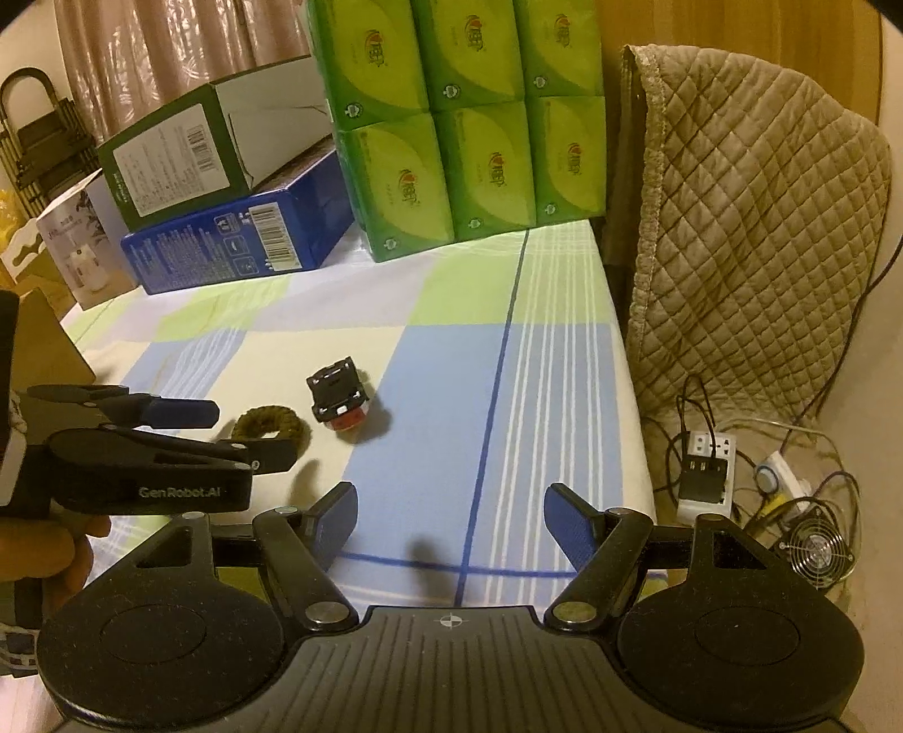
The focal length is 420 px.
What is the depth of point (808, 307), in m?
0.425
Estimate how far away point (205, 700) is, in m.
0.034
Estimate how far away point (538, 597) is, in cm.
16.8
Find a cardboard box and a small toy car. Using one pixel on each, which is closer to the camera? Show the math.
Cardboard box: at (202, 151), depth ≈ 29.9 cm
Small toy car: at (340, 398), depth ≈ 23.6 cm
Depths: 23.6 < 29.9
Closer: small toy car
